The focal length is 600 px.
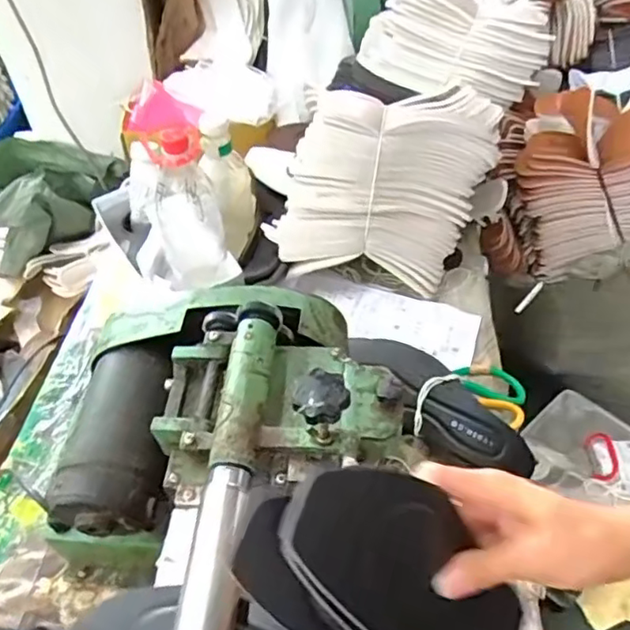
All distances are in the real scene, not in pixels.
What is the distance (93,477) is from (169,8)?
1051 millimetres

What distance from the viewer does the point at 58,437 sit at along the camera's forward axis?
753 millimetres

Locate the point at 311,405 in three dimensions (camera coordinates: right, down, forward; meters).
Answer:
(-0.002, 0.058, 0.390)

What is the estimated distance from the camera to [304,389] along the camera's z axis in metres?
0.40

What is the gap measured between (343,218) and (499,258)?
1.150ft

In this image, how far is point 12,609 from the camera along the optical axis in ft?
2.00

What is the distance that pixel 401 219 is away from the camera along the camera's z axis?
0.84m

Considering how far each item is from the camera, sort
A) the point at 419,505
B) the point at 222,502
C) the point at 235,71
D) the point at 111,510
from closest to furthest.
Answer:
the point at 419,505 < the point at 222,502 < the point at 111,510 < the point at 235,71

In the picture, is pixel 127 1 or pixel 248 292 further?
pixel 127 1

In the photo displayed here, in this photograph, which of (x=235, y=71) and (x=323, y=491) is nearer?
(x=323, y=491)

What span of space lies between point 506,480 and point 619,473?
824mm

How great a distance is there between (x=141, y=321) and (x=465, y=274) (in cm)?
52.8

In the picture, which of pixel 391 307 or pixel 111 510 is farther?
pixel 391 307

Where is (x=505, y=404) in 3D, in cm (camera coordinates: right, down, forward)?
(23.3, 11.0, 75.1)

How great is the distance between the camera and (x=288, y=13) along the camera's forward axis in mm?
1113

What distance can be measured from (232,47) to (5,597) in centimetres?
102.0

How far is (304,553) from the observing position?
0.27 meters

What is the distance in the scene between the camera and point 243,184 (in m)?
0.88

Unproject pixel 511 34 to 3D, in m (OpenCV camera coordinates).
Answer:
(0.281, -0.404, 0.882)

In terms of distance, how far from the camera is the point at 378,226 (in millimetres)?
832

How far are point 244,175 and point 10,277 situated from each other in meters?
0.81

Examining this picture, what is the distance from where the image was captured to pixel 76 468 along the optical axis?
0.51m

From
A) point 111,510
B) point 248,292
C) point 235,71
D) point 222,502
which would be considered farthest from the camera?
point 235,71
